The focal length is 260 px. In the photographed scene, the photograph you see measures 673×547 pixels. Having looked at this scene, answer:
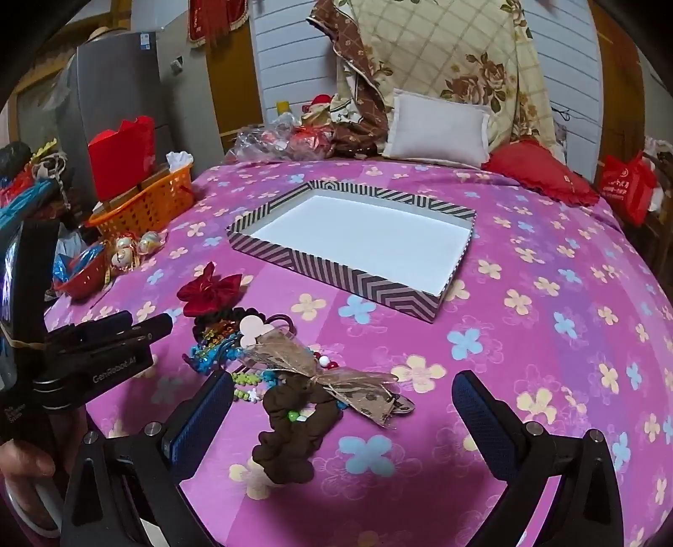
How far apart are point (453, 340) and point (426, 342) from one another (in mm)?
27

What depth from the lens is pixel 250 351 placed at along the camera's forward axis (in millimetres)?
197

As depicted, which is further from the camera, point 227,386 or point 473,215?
point 473,215

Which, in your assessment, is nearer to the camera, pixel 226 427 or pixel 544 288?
pixel 226 427

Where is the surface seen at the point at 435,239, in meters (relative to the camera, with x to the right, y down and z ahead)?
(0.143, -0.088, 0.359)

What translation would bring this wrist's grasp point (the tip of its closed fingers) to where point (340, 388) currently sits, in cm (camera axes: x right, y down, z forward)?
(0.0, 2.5, 4.4)

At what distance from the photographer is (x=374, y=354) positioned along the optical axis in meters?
0.230

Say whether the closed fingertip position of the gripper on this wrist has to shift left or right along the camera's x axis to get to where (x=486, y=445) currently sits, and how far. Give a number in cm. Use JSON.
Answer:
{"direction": "right", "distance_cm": 5.0}

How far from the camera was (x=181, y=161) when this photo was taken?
53.4 centimetres

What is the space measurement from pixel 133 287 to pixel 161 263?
72mm

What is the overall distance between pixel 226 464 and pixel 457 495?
6.95 inches

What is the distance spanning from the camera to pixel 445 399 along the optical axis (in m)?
0.189

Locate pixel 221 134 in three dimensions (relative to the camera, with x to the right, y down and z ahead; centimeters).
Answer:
(-71.6, -100.2, 123.2)

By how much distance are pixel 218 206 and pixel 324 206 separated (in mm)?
296

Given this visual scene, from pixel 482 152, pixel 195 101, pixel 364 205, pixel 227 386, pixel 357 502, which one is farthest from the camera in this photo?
pixel 195 101

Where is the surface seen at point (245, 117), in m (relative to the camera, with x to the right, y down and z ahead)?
(-0.521, -1.019, 1.123)

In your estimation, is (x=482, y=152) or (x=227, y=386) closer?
(x=227, y=386)

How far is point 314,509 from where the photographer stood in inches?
5.36

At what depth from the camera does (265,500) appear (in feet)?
0.463

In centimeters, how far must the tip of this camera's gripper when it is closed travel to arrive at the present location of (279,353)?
7.8

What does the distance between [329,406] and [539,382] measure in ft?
0.642

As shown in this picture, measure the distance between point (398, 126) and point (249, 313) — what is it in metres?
0.985

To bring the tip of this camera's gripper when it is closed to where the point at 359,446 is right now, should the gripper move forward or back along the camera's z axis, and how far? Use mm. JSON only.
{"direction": "forward", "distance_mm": 41}

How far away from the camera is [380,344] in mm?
238

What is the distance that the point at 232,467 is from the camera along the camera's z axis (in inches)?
6.29

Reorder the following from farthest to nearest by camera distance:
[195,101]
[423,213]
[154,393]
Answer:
[195,101] → [423,213] → [154,393]

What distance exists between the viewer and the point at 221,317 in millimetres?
245
